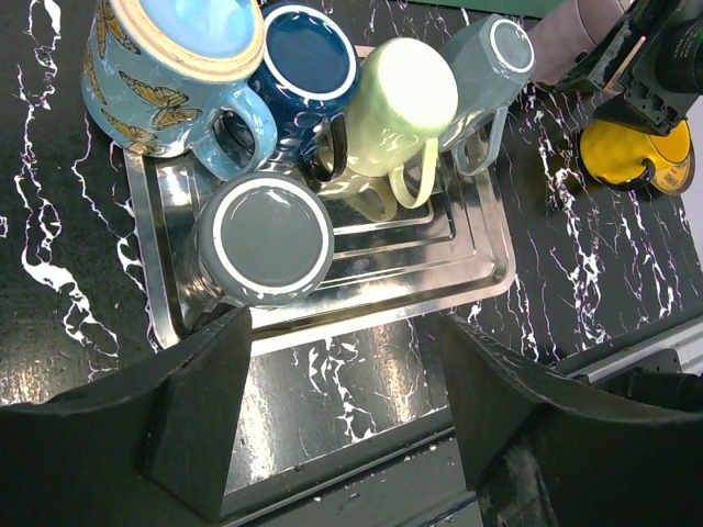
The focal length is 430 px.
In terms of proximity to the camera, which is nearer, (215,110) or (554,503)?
(554,503)

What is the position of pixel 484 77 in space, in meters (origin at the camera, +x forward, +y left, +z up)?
(0.341, -0.106, 0.152)

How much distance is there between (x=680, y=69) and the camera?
13.33 inches

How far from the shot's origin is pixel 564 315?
483mm

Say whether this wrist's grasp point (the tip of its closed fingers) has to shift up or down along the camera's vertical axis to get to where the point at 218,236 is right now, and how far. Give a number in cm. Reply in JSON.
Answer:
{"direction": "up", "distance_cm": 3.7}

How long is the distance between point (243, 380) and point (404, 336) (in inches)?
10.47

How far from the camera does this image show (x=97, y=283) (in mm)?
289

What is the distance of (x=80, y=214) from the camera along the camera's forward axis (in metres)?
0.291

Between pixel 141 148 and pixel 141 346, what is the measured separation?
5.40 inches

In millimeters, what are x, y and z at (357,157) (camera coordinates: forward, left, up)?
(366, -4, 94)

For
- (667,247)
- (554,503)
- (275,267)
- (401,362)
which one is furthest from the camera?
(667,247)

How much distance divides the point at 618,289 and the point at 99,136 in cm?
57.8

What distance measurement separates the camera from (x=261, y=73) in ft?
0.901

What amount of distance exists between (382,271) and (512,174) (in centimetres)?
21.1

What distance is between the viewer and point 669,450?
1.85 inches

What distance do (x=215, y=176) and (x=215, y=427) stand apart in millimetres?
262

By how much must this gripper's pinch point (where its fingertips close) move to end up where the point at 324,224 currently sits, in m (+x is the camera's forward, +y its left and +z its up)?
(0.122, 0.016, 0.046)

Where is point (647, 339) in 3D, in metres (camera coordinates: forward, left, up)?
(0.547, -0.380, -0.093)

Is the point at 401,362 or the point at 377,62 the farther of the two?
the point at 401,362

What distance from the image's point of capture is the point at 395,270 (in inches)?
15.46

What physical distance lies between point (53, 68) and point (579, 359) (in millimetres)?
561

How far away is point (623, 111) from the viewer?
0.431m

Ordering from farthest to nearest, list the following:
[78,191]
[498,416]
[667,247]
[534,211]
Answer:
[667,247] > [534,211] > [78,191] > [498,416]

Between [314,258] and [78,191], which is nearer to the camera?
[314,258]

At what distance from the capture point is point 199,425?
0.096 m

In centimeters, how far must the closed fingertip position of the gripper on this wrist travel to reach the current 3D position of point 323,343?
20.9

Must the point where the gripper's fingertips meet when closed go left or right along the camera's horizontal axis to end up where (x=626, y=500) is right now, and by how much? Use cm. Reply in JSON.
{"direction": "right", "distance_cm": 3.8}
